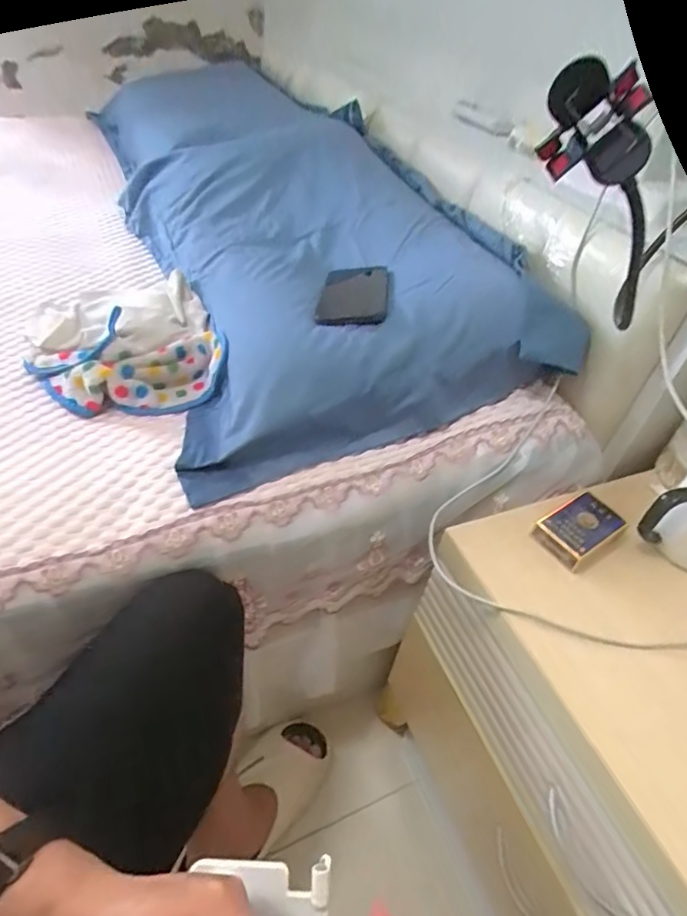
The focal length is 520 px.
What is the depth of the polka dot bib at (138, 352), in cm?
63.8
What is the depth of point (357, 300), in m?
0.614
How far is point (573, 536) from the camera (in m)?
0.517
